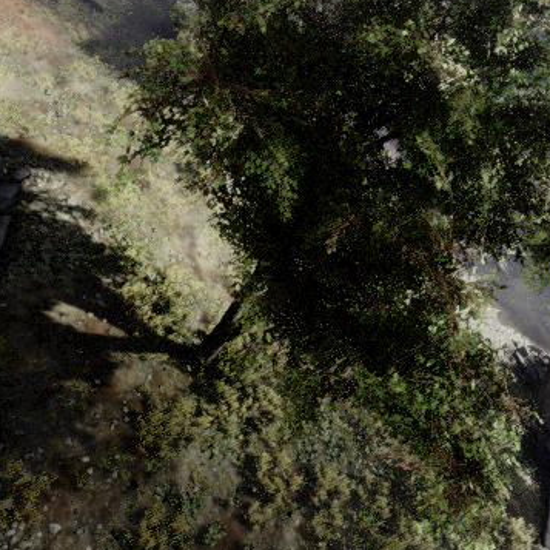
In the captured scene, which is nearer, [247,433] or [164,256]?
[247,433]

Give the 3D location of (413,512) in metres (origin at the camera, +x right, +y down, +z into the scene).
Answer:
(3.20, 5.25, 11.70)

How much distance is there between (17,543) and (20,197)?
7049 millimetres

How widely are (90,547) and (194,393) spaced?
336cm

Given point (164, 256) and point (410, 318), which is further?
point (164, 256)

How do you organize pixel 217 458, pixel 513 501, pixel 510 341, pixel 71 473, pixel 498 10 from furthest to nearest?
pixel 510 341
pixel 513 501
pixel 217 458
pixel 71 473
pixel 498 10

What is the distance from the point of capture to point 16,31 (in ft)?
50.2

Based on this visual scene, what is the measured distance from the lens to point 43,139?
13.3 m

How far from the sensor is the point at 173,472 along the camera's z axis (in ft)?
31.5

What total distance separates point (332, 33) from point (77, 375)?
745cm

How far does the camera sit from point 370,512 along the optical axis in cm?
1127

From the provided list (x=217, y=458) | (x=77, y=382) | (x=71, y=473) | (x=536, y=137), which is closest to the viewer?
(x=536, y=137)

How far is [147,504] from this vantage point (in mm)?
8975

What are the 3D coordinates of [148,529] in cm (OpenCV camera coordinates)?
(-197, 398, 875)

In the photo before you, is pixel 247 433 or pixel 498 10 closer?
pixel 498 10

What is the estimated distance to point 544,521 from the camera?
13283 millimetres

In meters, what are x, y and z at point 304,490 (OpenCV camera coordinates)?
(0.68, 4.39, 10.95)

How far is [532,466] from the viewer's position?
48.6 feet

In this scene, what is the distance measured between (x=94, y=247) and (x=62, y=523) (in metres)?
5.71

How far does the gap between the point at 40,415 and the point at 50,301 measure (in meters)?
2.31

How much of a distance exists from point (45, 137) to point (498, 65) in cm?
1161

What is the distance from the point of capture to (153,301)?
11519mm

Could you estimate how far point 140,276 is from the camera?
39.3 feet
